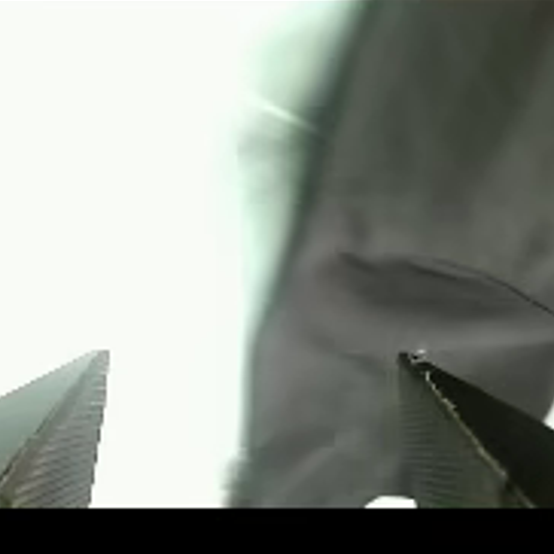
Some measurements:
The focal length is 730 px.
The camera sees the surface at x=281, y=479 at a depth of 0.312 metres.
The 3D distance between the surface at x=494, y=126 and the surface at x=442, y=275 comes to 0.063 metres.
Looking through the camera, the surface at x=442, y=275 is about 0.265 metres away.
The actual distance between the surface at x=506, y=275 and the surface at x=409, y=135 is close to 0.106 metres.
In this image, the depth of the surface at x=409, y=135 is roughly 0.205 metres.
